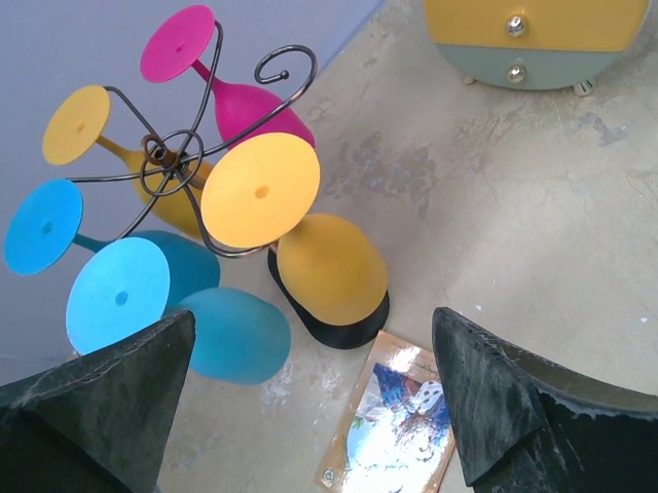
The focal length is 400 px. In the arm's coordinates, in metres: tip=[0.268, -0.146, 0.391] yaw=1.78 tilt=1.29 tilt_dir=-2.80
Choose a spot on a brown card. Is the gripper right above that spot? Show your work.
Brown card: at (394, 441)
Going straight down, the gripper lands at: (449, 394)
Gap right in the image ≈ -0.068 m
Gap up in the image ≈ -0.050 m
Image right, in the arm's axes = (cos(yaw), sin(yaw)) = (cos(1.78), sin(1.78)) = (-0.208, 0.978)
Image up, in the arm's axes = (-sin(yaw), cos(yaw)) = (-0.978, -0.208)
Move = gap right · image right + gap up · image up = -0.068 · (-0.208, 0.978) + (-0.050) · (-0.978, -0.208) = (0.063, -0.056) m
New position = tip + move = (0.268, -0.146) + (0.063, -0.056) = (0.331, -0.202) m
Distance to move = √(0.063² + (-0.056)²) = 0.084 m
Lined up (within 0.02 m)? 0.084 ≥ 0.02, so no
